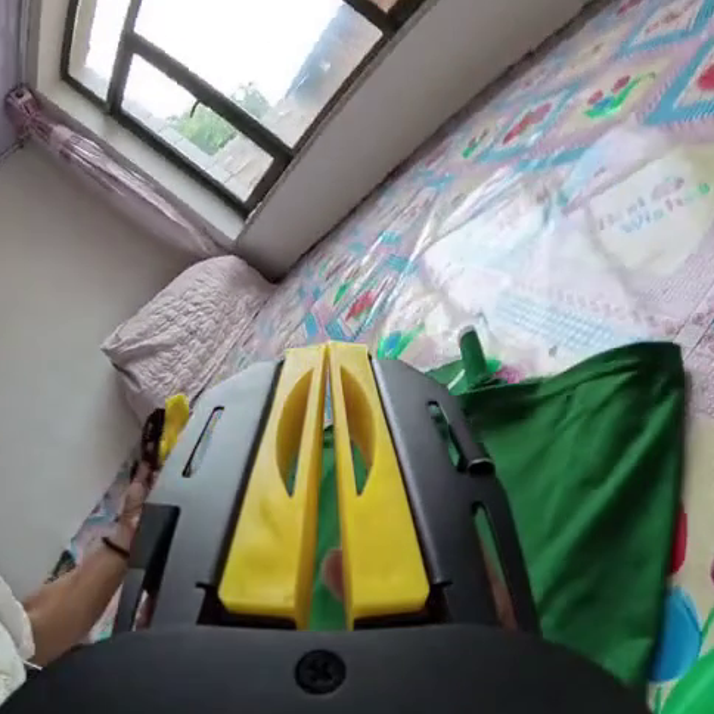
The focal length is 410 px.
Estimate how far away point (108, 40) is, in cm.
206.1
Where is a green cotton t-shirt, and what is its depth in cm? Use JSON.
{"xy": [589, 459], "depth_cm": 27.9}
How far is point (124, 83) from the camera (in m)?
2.280
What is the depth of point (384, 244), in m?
1.228
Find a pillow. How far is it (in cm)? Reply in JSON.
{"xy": [180, 341], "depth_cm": 246.6}
